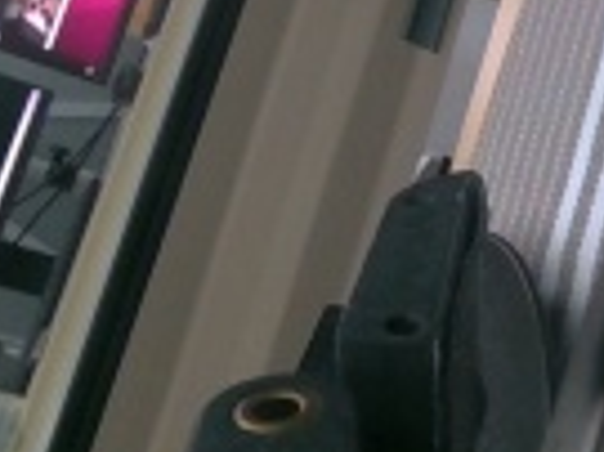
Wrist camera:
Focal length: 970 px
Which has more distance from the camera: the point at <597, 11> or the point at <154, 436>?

Looks like the point at <154, 436>.

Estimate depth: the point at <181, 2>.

About 1.34 meters from the camera.

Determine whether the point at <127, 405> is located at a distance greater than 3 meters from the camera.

No

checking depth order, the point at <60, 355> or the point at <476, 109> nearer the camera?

The point at <476, 109>, it seems.

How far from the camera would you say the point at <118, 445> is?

I'd say 1.38 meters.

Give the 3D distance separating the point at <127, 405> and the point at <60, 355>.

Roughly 0.13 meters in a straight line.

